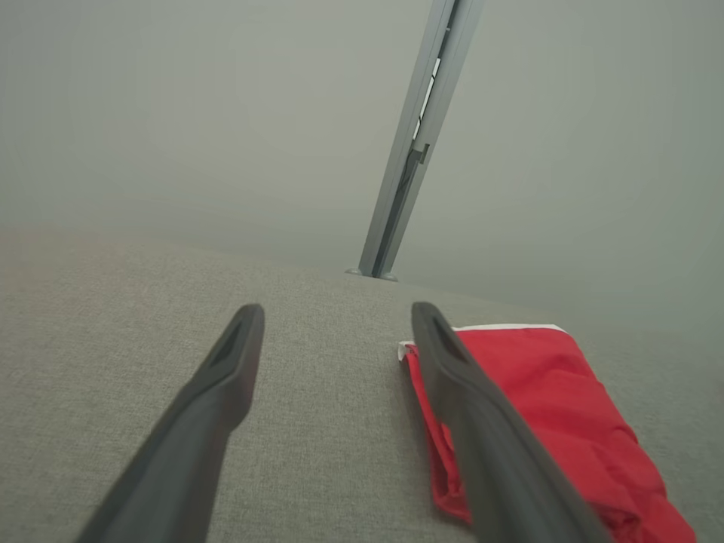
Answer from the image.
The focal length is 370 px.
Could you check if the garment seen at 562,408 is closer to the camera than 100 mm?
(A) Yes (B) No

(B)

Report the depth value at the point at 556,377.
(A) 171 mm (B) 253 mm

(B)

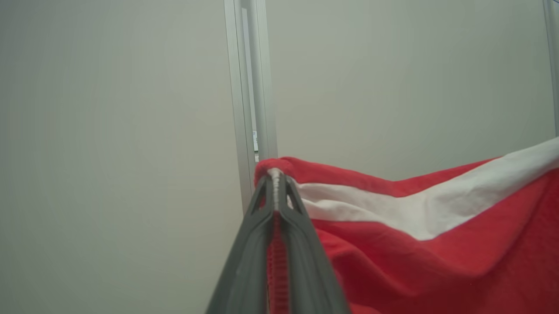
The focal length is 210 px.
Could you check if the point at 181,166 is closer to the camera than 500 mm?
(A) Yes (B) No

(A)

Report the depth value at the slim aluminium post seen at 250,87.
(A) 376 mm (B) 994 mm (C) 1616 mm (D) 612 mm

(A)

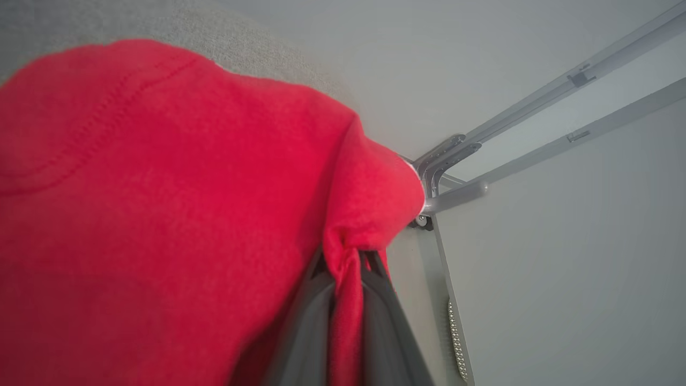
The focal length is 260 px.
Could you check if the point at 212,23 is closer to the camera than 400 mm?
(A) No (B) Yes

(B)

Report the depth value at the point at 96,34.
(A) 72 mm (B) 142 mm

(B)

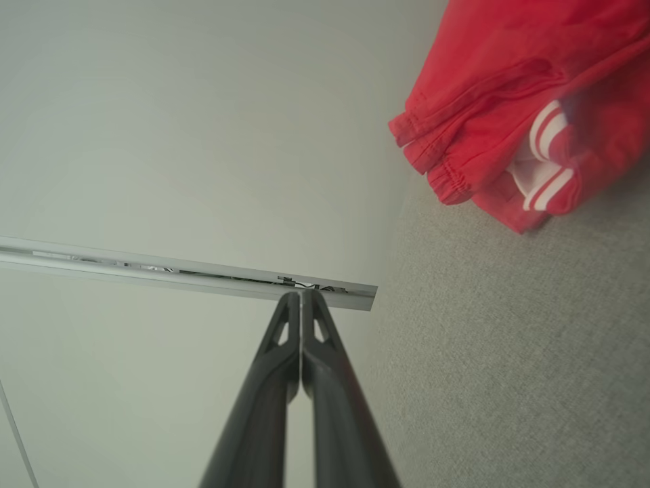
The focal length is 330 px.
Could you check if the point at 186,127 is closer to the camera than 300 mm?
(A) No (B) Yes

(A)

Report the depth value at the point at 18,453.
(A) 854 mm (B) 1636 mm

(A)

